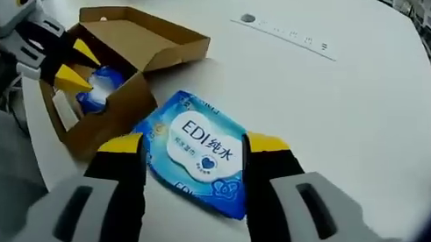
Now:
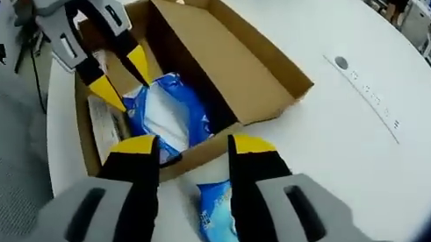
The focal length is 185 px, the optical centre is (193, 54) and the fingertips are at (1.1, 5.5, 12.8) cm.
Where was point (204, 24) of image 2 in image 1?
[126, 30]
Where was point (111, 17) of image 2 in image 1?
[50, 27]
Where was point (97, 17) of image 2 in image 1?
[41, 29]
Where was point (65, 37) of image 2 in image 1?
[24, 49]
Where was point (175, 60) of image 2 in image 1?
[107, 59]
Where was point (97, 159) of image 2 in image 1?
[64, 130]
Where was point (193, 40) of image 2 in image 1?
[116, 42]
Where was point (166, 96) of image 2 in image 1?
[103, 82]
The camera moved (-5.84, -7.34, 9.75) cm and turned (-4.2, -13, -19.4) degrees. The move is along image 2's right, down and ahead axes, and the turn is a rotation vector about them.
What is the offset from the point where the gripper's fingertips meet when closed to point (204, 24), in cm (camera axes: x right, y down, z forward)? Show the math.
Match in image 1: (126, 30)
Lens distortion: too large to triangulate
Estimated depth ≈ 34.7 cm
Right of the camera ≈ 2.3 cm
Down from the camera ≈ -5.7 cm
From the fingertips = (right, down, depth) − fingertips = (2.3, -5.7, 34.7) − (1.1, 5.5, 12.8) = (1.2, -11.2, 21.9) cm
Would closing now pinch that exact spot? no
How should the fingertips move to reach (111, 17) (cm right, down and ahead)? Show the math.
Match in image 1: (50, 27)
Lens distortion: too large to triangulate
Estimated depth ≈ 17.8 cm
Right of the camera ≈ -8.6 cm
Down from the camera ≈ -4.0 cm
From the fingertips = (right, down, depth) − fingertips = (-8.6, -4.0, 17.8) − (1.1, 5.5, 12.8) = (-9.7, -9.5, 5.0) cm
Would closing now pinch that exact spot? no
